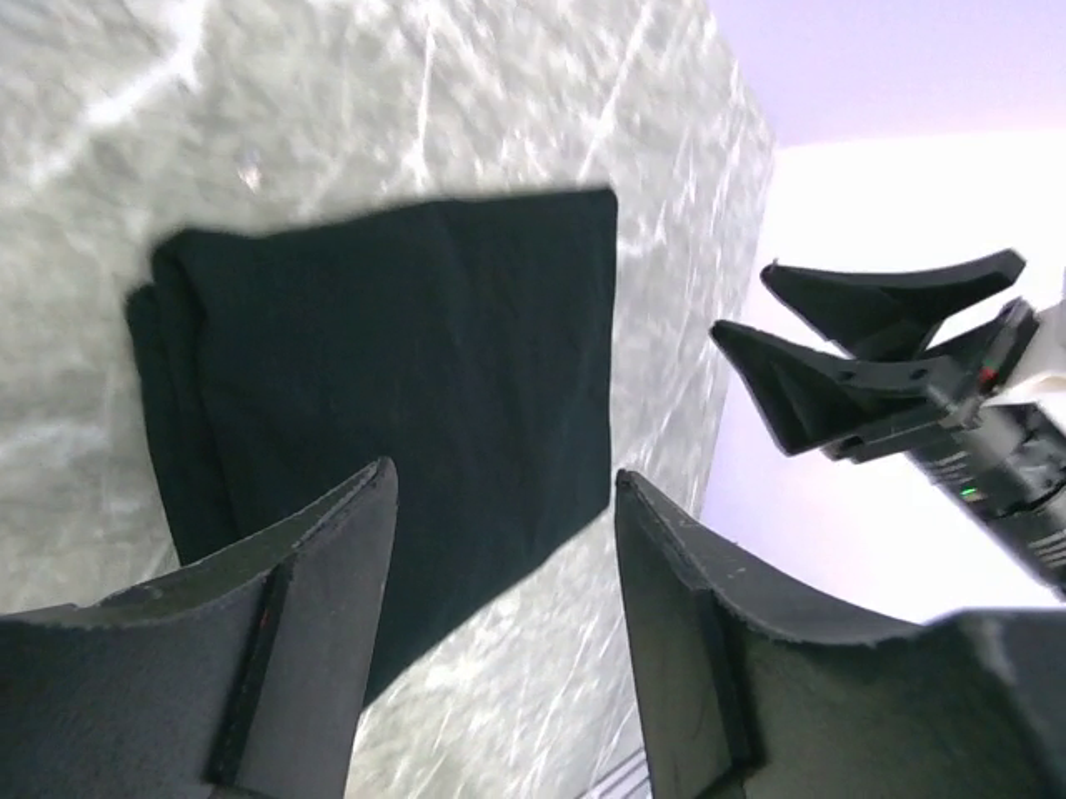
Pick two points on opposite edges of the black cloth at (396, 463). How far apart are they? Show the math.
Physical size ≈ 22.7 cm
Edges: (367, 217), (419, 657)
Size in the image = √((419 − 367)² + (657 − 217)²) = 443 px
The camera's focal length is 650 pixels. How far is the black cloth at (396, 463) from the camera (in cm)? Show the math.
Depth = focal length × physical size ÷ size in the image = 650 × 22.7 ÷ 443 = 33.3 cm
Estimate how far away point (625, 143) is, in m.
0.467
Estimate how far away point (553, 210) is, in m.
0.401
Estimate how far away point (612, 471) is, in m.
0.541
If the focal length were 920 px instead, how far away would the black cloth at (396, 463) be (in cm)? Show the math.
Depth = focal length × physical size ÷ size in the image = 920 × 22.7 ÷ 443 = 47.1 cm
